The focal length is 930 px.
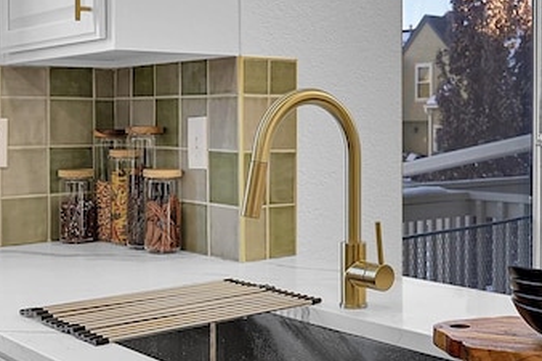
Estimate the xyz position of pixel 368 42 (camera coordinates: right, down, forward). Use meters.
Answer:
(0.26, -0.37, 2.49)

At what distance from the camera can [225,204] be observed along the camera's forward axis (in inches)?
87.9

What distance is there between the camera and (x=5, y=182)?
2425mm

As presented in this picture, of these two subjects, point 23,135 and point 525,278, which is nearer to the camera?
point 525,278

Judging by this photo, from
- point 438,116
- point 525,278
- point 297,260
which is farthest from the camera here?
point 438,116

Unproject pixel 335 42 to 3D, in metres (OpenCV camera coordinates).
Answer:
(0.17, -0.36, 2.42)

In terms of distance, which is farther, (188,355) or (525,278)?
(188,355)

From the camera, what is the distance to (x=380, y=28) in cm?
252

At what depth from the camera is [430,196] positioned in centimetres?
281

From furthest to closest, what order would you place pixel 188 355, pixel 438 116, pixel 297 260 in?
pixel 438 116, pixel 297 260, pixel 188 355

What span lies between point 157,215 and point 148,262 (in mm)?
168

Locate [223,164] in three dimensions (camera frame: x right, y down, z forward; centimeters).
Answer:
(-11, -4, 224)

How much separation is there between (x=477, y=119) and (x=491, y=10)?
36 centimetres

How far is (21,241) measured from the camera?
8.08 feet

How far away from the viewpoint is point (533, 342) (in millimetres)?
1287

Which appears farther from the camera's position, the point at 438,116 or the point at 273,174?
the point at 438,116

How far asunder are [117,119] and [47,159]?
0.73 ft

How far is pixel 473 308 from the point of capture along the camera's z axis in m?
1.59

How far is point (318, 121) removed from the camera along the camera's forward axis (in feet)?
7.78

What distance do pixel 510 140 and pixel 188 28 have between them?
140 cm

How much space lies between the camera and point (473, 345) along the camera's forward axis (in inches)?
50.4

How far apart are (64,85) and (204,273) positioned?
76cm

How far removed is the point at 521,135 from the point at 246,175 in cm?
127
